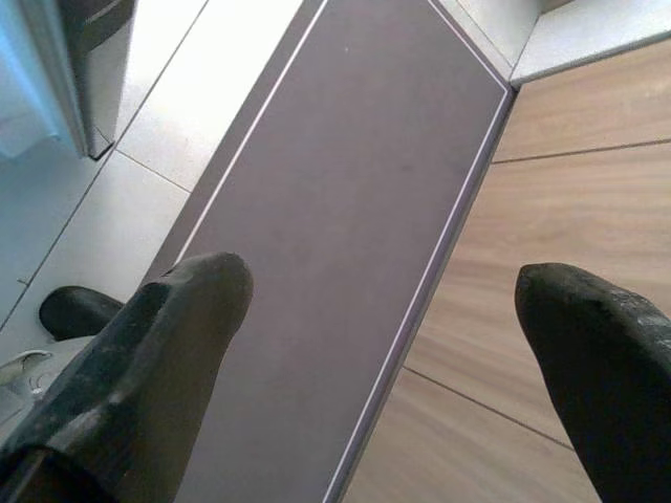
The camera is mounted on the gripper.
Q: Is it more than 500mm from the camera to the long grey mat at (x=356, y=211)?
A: Yes
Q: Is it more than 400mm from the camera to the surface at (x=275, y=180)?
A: Yes
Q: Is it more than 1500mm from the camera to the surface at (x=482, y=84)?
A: No
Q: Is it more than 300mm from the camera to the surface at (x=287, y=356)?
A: Yes
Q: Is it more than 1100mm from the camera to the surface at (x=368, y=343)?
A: No
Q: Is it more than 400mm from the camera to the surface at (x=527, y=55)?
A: Yes
